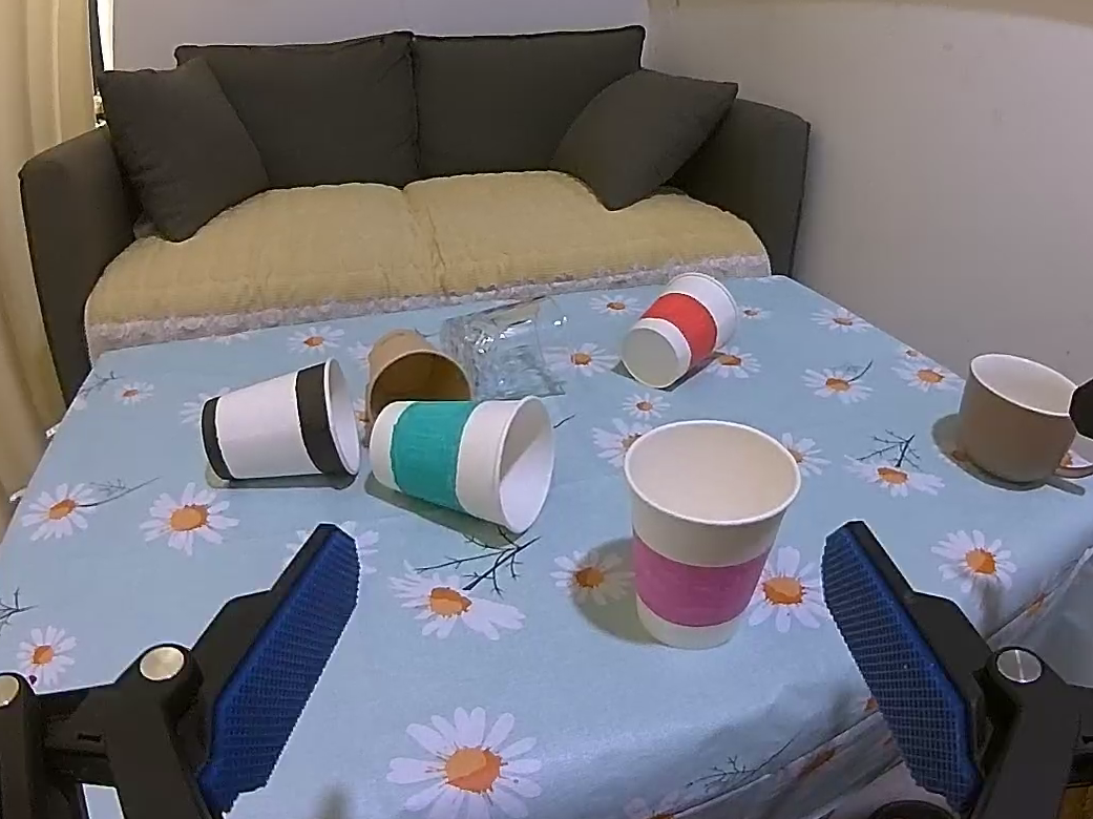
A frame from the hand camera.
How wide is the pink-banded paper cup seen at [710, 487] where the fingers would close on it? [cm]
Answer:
6.1 cm.
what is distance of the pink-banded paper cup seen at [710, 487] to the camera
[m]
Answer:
0.278 m.
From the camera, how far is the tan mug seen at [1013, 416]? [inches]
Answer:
14.8 in.
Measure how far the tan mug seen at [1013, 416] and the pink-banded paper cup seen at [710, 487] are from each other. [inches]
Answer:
10.1 in.
